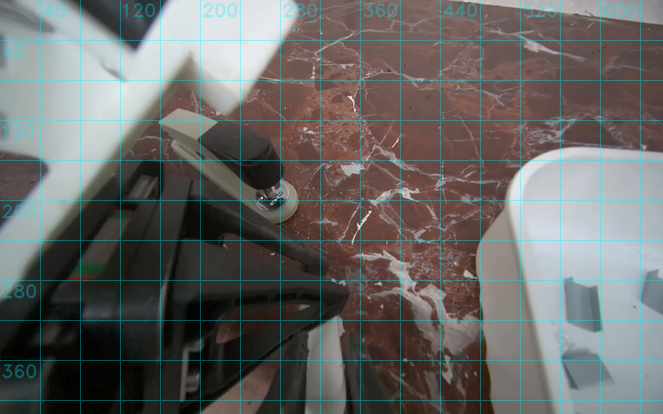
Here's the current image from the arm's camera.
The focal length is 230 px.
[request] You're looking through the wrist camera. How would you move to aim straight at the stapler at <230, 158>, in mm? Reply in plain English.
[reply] In the wrist camera view, aligning the jaws with the stapler at <230, 158> takes a move of 59mm to the left and 46mm up.
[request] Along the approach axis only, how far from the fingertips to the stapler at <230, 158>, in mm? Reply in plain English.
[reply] Looking down the gripper's axis, the fingertips are behind the stapler at <230, 158> by 91mm.
